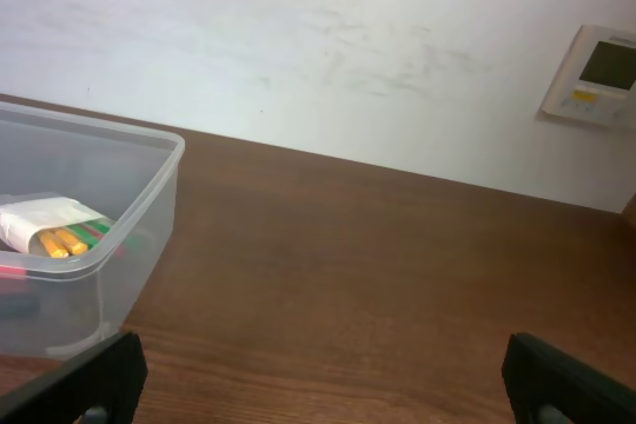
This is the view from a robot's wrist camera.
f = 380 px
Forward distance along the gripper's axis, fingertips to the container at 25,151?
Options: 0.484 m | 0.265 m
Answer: 0.265 m
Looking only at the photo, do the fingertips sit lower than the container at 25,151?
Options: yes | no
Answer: yes
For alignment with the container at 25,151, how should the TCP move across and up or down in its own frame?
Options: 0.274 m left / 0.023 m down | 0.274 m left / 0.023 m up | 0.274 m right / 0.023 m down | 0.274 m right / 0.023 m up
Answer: 0.274 m left / 0.023 m down
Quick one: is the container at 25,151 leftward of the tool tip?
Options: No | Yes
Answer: Yes
